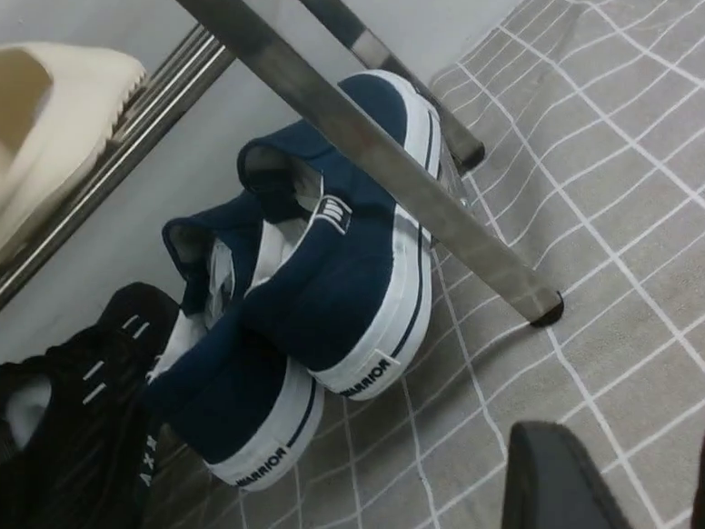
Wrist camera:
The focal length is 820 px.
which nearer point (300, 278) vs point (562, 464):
Point (562, 464)
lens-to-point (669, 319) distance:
34.4 centimeters
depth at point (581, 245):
41.5 centimeters
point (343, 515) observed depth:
42.0 centimeters
